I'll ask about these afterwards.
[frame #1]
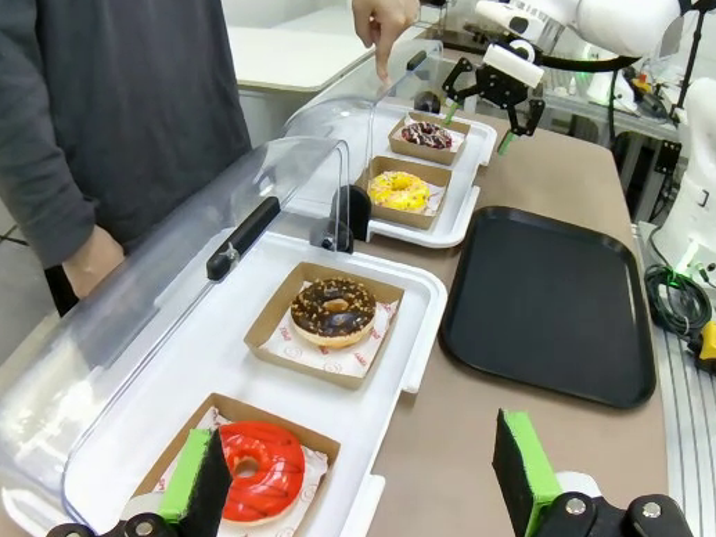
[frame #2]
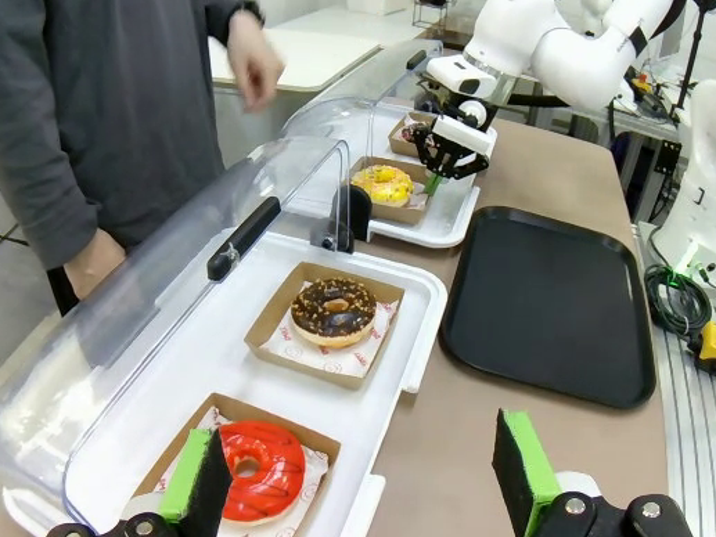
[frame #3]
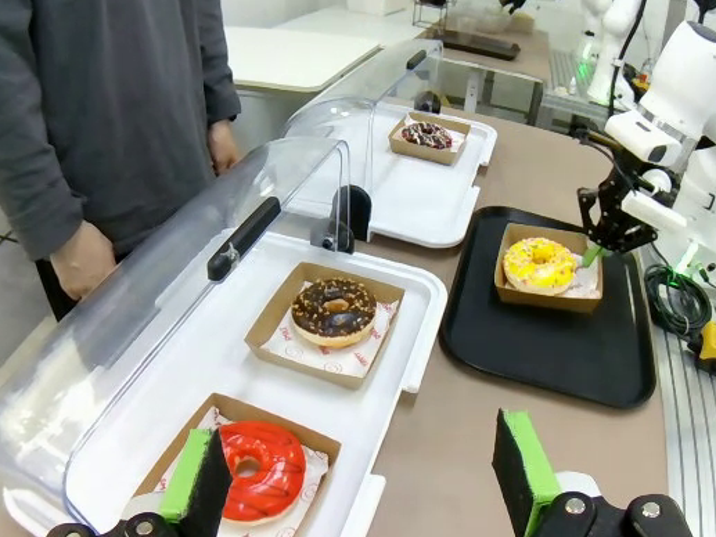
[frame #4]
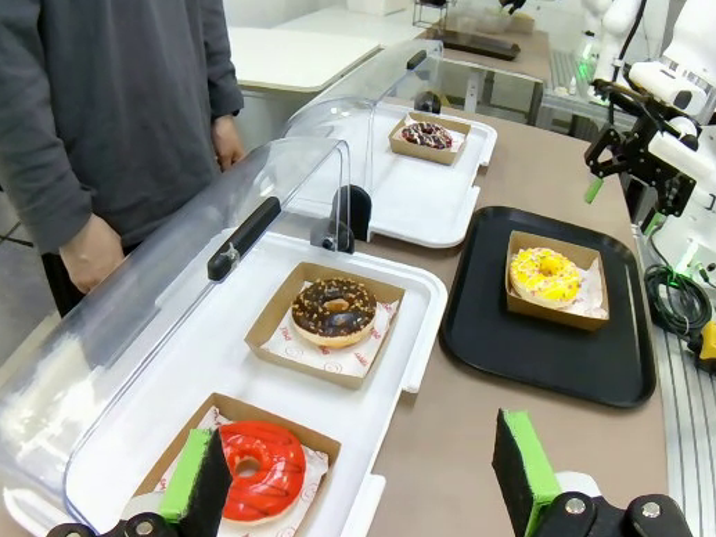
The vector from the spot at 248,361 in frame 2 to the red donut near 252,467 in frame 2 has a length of 14.0cm.
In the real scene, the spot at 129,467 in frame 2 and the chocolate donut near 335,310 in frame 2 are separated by 27.0cm, point to point.
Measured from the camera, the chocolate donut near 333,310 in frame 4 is 54.5cm away.
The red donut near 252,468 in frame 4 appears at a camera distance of 38.7cm.
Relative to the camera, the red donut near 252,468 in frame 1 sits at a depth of 38.7cm.
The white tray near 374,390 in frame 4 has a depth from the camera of 48.9cm.
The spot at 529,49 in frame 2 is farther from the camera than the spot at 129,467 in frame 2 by 20.9cm.
